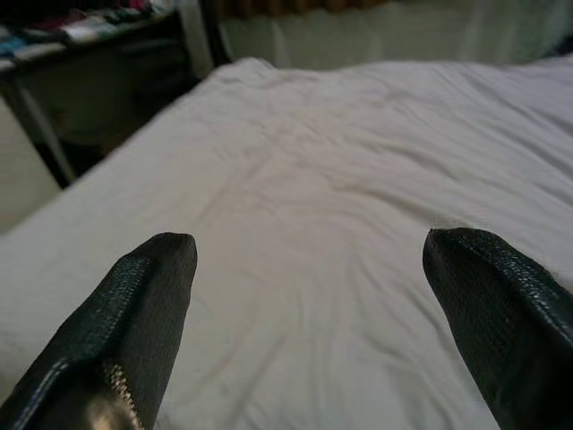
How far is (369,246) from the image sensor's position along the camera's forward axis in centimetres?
48.4

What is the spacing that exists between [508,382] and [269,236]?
466mm

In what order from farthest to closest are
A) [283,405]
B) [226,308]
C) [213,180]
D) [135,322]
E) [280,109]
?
[280,109] → [213,180] → [226,308] → [283,405] → [135,322]

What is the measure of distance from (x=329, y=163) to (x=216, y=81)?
0.603 metres

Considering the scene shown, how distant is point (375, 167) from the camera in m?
0.640

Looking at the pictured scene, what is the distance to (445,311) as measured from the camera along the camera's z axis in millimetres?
93

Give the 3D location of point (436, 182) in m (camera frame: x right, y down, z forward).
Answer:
(0.240, -0.054, 0.586)

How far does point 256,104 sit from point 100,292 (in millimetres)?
919

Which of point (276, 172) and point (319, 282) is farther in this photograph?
point (276, 172)

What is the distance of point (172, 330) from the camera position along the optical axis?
83mm

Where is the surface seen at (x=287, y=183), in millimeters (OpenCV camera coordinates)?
(-1, -57, 634)

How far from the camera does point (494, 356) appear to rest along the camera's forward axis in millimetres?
71

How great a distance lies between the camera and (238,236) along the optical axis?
0.535m

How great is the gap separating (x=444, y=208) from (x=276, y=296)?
0.930 feet

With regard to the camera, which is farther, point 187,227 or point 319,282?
point 187,227

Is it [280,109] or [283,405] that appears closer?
[283,405]

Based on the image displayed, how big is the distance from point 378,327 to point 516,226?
25.2cm

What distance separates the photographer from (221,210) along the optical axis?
0.592m

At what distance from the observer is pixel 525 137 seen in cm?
65.9

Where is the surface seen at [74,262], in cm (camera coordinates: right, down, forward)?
(-31.3, 6.9, 52.9)

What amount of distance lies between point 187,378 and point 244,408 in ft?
0.232

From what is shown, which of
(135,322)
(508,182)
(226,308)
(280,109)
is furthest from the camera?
(280,109)

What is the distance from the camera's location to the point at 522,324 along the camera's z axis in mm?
64
